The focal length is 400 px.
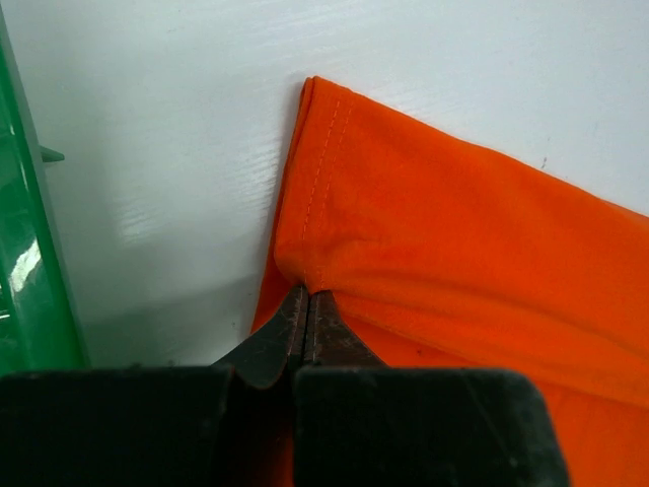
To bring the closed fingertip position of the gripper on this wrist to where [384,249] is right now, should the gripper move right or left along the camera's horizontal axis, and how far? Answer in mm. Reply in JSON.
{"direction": "right", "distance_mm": 32}

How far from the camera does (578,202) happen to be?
218mm

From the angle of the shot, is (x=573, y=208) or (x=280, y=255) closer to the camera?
(x=280, y=255)

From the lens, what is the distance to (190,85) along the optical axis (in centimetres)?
14.7

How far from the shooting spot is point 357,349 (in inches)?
3.38

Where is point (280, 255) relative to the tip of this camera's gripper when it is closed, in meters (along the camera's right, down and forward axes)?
(-0.014, -0.014, 0.015)

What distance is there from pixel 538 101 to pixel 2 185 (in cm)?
22.8

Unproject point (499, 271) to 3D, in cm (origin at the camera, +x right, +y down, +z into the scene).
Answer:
(8.8, 1.1, 20.3)

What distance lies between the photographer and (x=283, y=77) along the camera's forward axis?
15.9cm

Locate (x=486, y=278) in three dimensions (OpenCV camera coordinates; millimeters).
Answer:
(80, 15, 200)

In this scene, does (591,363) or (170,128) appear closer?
(170,128)

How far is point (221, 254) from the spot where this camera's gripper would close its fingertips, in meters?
0.041

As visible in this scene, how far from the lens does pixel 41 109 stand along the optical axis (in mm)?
132

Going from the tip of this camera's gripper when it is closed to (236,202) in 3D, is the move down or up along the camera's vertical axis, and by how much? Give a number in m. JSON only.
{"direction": "up", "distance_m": 0.035}

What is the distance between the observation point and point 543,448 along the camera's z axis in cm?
3.0

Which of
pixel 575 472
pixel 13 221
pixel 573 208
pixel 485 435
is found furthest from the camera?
pixel 575 472

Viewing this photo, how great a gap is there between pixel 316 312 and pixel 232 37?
111 mm

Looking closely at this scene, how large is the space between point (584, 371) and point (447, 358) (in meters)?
0.103

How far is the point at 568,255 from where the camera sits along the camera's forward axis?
0.221m

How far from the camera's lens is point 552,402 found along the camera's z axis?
0.237 meters

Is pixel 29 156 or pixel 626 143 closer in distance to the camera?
pixel 29 156

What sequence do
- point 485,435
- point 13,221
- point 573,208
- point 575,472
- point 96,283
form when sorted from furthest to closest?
point 575,472 > point 573,208 > point 96,283 > point 13,221 > point 485,435

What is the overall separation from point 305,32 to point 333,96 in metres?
0.027

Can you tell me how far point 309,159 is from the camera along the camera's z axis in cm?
16.5

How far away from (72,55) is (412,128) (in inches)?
5.20

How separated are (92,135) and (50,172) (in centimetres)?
1.9

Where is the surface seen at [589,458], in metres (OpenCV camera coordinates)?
(0.170, 0.135, 0.255)
